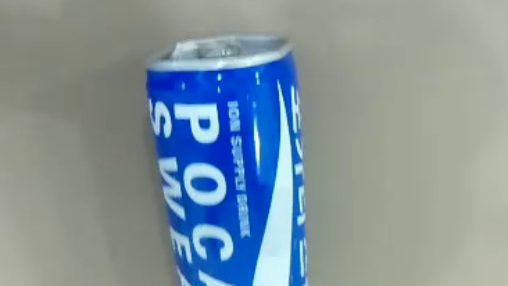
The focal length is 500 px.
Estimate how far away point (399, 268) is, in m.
0.232
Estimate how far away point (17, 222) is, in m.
0.222
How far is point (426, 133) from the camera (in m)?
0.204
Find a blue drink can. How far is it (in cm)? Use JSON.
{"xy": [225, 96], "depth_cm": 14.5}
